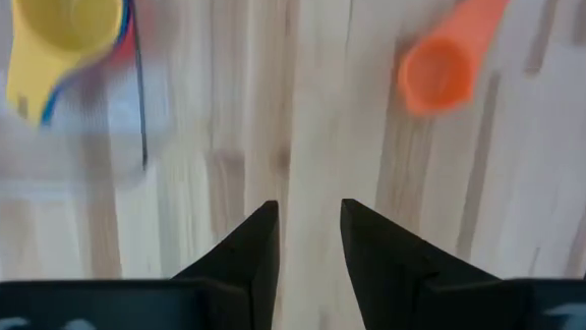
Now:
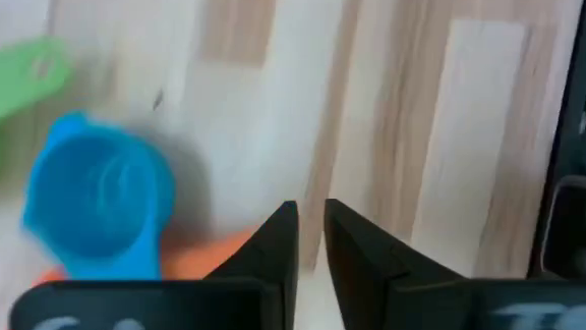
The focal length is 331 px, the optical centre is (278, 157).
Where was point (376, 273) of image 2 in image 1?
on the gripper
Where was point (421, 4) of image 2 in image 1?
out of view
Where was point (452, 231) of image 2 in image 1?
out of view
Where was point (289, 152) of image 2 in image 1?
[523, 9]
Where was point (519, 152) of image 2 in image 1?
out of view
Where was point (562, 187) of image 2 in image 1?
out of view
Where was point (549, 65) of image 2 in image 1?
out of view
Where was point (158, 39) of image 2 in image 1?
out of view
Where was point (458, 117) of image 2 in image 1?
out of view
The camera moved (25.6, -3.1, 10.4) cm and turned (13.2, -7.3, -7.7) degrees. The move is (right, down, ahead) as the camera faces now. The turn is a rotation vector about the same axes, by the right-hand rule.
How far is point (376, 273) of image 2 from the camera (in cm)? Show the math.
In image 1: it moves with the camera, so can't triangulate
Depth ≈ 6.3 cm
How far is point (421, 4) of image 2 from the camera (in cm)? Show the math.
In image 1: out of view, so can't triangulate
Depth ≈ 15.8 cm
